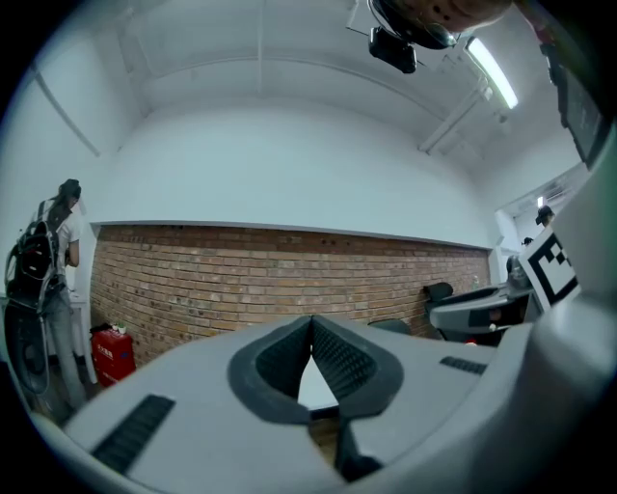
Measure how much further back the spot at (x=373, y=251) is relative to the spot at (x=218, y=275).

About 24.5 cm

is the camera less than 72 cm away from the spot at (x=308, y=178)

No

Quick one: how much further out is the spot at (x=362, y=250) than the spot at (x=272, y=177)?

About 15.1 cm

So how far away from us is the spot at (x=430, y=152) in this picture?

About 145.0 cm

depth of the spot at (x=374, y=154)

About 118.0 cm

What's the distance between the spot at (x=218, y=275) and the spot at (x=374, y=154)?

About 164.0 cm

